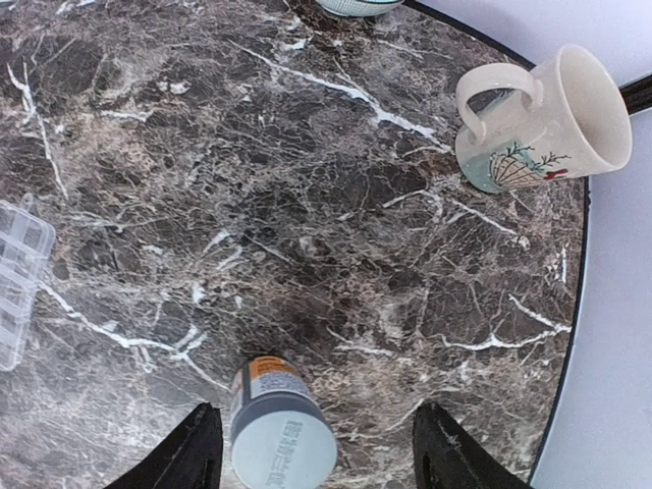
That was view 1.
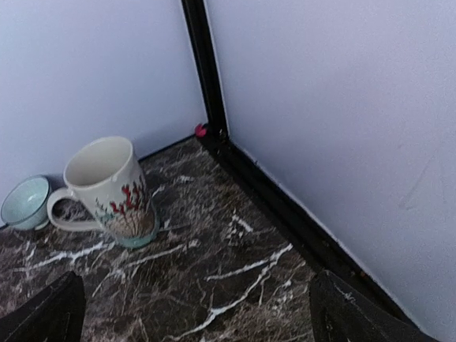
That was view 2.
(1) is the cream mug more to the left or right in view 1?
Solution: right
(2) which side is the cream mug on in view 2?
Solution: left
